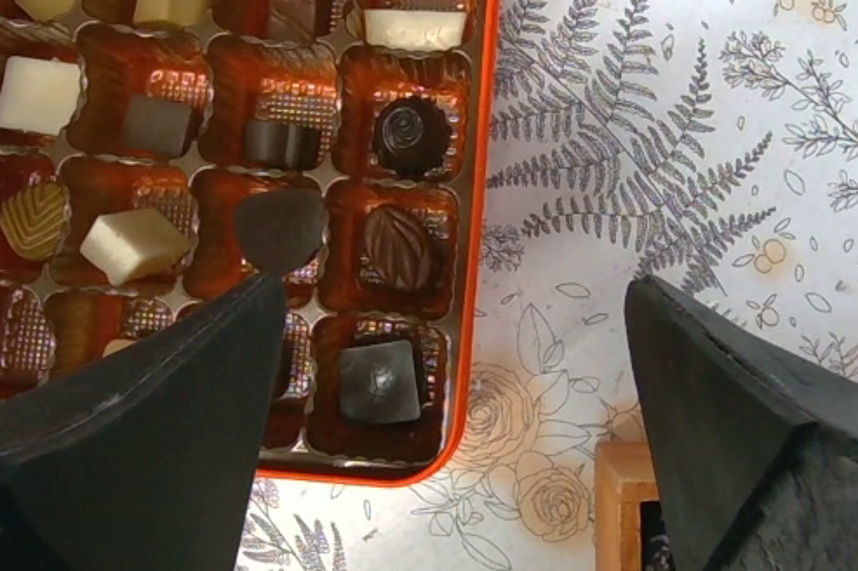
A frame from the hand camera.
The side offset from the fingertips to the ridged round chocolate at pixel (411, 129) works out to 1.6 centimeters to the left.
For the fingers to line up with the glossy orange box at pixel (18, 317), the hand should shift 15.5 centimeters to the left.
